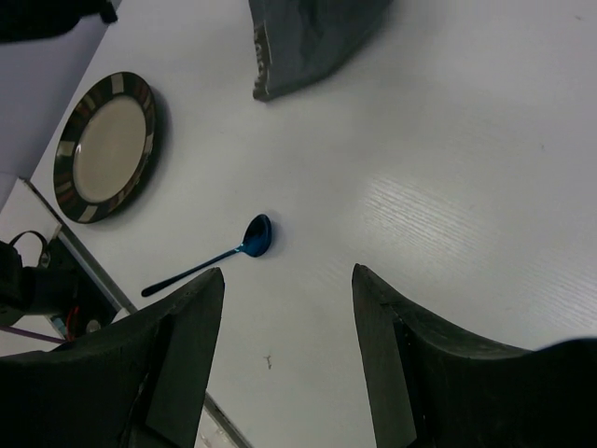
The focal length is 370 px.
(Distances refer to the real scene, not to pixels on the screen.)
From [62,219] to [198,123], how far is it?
289 mm

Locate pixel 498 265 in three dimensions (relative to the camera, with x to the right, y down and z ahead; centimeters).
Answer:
(14.7, 2.9, 27.2)

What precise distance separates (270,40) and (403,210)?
0.718 ft

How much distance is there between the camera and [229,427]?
355 millimetres

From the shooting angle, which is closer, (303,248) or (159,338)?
(159,338)

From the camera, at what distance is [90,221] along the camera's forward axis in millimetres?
495

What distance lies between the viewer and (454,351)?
0.212 ft

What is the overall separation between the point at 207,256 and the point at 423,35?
310mm

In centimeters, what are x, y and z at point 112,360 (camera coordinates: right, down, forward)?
(-3.2, 2.3, 6.3)

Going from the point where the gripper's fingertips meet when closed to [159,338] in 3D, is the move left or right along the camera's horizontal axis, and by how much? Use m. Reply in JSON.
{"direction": "left", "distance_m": 0.026}

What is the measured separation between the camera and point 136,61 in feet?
1.812

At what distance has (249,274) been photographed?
0.379 metres

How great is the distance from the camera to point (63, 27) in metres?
0.226

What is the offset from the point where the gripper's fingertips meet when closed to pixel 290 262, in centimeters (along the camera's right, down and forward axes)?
(-0.4, 1.6, 20.9)

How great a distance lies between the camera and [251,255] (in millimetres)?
374

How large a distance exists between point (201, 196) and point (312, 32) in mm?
216

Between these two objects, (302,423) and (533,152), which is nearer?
(533,152)

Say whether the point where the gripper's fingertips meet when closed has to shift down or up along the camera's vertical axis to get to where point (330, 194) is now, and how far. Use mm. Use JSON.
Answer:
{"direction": "up", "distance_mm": 50}

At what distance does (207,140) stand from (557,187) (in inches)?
14.09

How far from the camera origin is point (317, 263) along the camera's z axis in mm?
345

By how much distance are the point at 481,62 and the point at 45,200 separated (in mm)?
656

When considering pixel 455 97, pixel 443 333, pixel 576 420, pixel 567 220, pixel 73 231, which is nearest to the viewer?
pixel 576 420

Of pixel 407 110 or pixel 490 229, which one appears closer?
pixel 490 229

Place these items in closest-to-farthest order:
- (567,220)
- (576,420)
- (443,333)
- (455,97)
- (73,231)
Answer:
1. (576,420)
2. (443,333)
3. (567,220)
4. (455,97)
5. (73,231)

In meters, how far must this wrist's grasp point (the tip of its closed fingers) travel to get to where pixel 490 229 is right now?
0.200

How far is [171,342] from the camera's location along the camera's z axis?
0.089 meters

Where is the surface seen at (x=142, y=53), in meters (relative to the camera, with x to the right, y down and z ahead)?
(-0.238, -0.260, 0.549)
